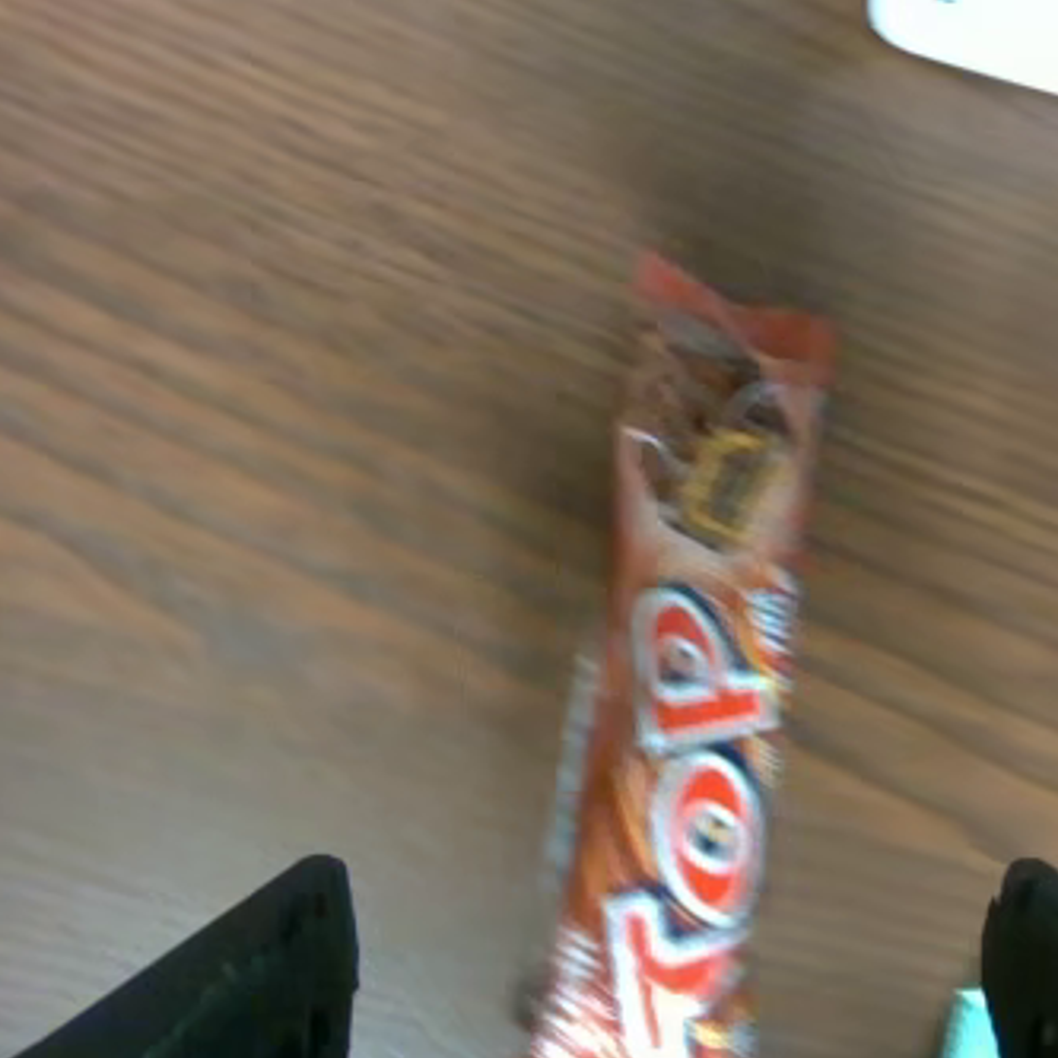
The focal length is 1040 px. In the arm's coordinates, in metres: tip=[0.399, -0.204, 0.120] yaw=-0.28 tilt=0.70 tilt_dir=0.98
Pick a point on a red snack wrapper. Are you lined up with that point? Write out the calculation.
Red snack wrapper: at (675, 722)
Spot straight below the gripper: (507, 828)
Offset right in the picture: about 0.028 m
Offset up in the picture: about 0.021 m
Picture right, in the arm's axes = (cos(yaw), sin(yaw)) = (cos(-0.28), sin(-0.28)) = (0.961, -0.276)
Picture up, in the arm's axes = (-sin(yaw), cos(yaw)) = (0.276, 0.961)
Move = offset right * picture right + offset up * picture up = 0.028 * (0.961, -0.276) + 0.021 * (0.276, 0.961) = (0.033, 0.012) m
New position = tip + move = (0.399, -0.204) + (0.033, 0.012) = (0.432, -0.192) m
Distance to move = sqrt(0.033^2 + 0.012^2) = 0.035 m
Lined up (within 0.02 m)? 0.035 >= 0.02, so no
